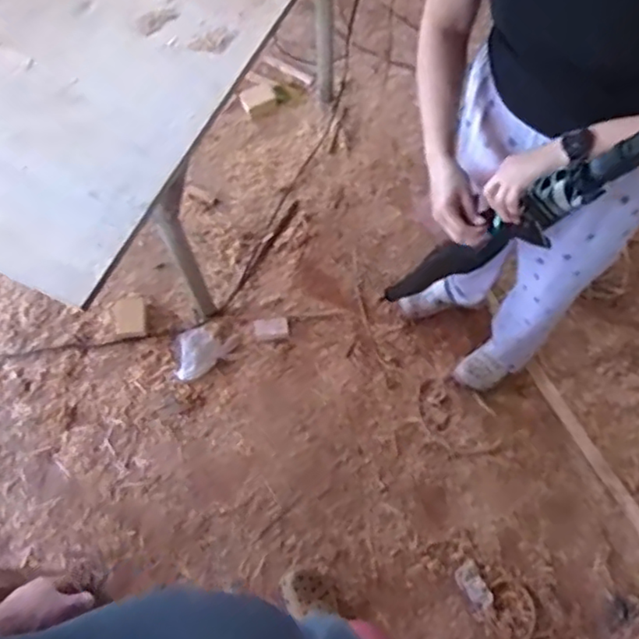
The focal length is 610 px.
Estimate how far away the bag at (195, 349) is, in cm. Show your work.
Edge pixels: (197, 327), (197, 378)
Physical span ≈ 13.9 cm
Apparent span = 378 - 327 = 51 px
Distance from the camera = focal length * physical span / apparent span = 610 * 13.9 / 51 = 166.3 cm
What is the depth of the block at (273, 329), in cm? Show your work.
Edge pixels: (253, 331), (289, 327)
Physical span ≈ 10.1 cm
Apparent span = sqrt((289 - 253)^2 + (331 - 327)^2) = 36 px
Distance from the camera = focal length * physical span / apparent span = 610 * 10.1 / 36 = 171.1 cm
